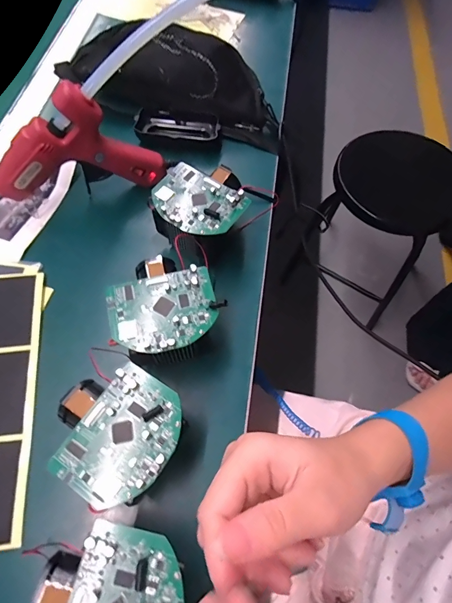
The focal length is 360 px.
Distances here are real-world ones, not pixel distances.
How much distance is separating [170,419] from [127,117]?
42.8 cm

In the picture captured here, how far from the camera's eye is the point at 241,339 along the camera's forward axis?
0.375m

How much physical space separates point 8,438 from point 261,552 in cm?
27.7

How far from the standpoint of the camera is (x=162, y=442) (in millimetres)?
262

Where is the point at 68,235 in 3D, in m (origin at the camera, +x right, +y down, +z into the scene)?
(-0.189, -0.078, 0.429)

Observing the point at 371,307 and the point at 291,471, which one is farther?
the point at 371,307

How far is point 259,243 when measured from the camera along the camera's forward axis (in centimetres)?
42.5

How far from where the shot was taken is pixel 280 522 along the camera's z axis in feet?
0.477

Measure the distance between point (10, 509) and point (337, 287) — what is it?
0.945 m

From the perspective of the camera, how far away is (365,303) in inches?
41.42

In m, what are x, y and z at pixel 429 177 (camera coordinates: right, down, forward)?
(0.583, -0.355, 1.026)

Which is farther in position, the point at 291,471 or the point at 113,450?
the point at 113,450

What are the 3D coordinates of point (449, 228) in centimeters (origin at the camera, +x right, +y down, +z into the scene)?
(71.8, -23.5, 115.2)

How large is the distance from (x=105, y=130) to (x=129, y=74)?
8.1 cm

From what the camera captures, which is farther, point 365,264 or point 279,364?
point 365,264

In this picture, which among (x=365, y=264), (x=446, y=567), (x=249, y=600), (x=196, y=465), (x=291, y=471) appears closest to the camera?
(x=249, y=600)

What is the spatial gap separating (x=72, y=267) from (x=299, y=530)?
359 millimetres

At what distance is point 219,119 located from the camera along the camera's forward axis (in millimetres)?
492

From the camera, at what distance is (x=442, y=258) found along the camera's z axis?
1.243 m

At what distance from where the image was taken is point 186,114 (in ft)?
1.630

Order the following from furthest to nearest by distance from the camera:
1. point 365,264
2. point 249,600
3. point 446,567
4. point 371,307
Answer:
1. point 365,264
2. point 371,307
3. point 446,567
4. point 249,600

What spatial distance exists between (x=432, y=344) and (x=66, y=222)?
100.3cm

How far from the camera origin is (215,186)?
0.376m
